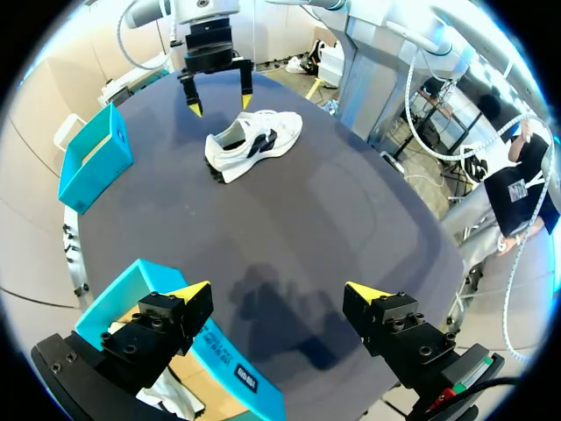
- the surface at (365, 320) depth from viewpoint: 8.1 centimeters
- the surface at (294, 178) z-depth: 45.5 centimeters
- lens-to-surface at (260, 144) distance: 41.2 centimeters
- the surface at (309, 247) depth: 39.1 centimeters
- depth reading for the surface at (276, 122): 41.3 centimeters
